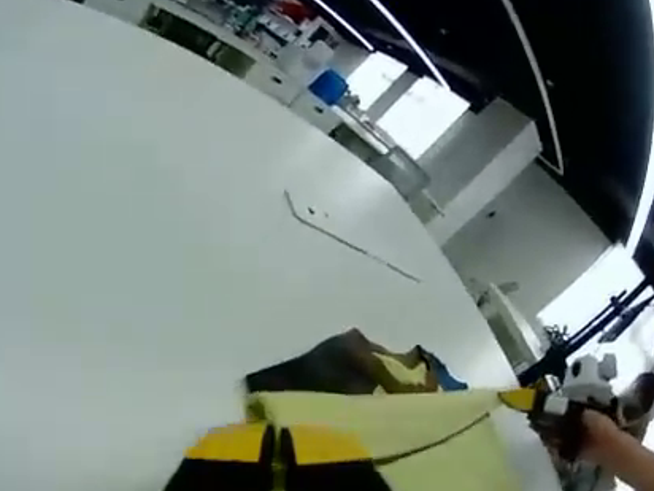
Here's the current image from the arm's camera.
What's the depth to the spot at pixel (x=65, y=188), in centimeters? It's about 15 cm away.
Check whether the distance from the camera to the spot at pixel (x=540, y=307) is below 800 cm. Yes
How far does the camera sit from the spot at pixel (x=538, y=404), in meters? Its depth is about 0.33 m.
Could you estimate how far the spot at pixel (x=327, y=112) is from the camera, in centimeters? Close to 238 cm.
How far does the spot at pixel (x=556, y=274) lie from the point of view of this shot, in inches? Roughly 161 in from the viewpoint.
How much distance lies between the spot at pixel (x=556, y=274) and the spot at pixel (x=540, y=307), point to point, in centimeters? approx 55 cm
